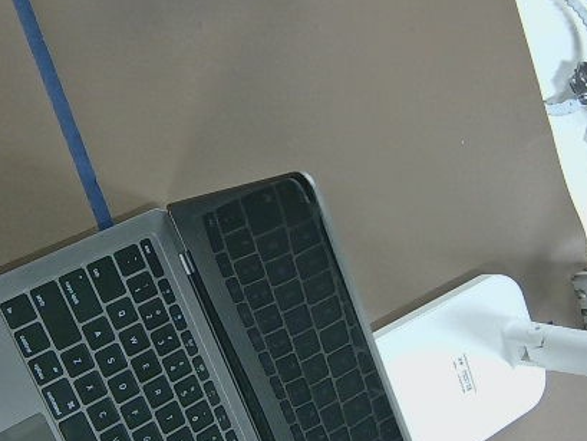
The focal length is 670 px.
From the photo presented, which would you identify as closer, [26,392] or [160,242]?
[26,392]

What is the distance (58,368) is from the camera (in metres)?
0.399

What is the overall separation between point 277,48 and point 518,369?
1.068 feet

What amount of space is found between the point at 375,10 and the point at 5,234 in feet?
1.065

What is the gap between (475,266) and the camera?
1.869 ft

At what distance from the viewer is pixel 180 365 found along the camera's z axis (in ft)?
1.431

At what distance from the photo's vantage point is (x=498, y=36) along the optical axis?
1.952 ft

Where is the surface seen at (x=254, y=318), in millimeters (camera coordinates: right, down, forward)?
(-24, 60, 409)

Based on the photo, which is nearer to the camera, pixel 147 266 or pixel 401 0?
pixel 147 266

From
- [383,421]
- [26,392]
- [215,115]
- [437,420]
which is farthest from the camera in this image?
[437,420]

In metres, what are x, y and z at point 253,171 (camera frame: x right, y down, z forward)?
(-0.029, -0.034, 0.476)

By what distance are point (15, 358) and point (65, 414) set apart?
4.7 centimetres

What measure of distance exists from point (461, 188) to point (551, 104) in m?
0.256

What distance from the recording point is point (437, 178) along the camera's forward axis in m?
0.555

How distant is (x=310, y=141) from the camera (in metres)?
0.500

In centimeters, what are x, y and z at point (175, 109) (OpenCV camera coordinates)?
(-7.9, -7.4, 45.1)

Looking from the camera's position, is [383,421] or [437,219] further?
[437,219]

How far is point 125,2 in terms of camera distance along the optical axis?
43.9cm

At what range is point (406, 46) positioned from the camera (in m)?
0.548

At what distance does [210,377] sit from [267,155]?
0.161 meters

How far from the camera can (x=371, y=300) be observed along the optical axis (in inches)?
20.40

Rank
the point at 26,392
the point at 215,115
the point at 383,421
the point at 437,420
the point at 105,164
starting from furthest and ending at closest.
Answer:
the point at 437,420 → the point at 215,115 → the point at 105,164 → the point at 26,392 → the point at 383,421

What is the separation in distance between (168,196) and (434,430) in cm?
27.7
